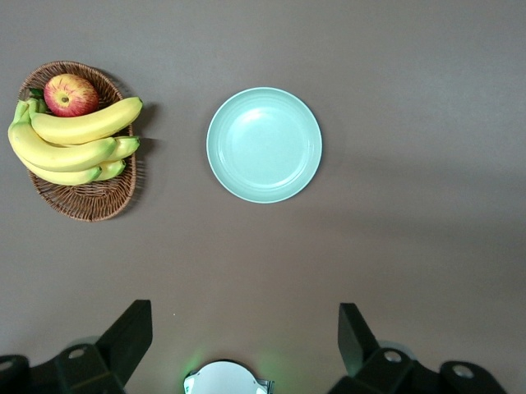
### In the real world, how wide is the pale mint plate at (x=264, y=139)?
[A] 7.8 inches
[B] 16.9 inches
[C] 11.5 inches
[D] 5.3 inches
[A]

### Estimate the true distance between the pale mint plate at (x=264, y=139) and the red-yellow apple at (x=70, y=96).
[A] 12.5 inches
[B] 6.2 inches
[A]

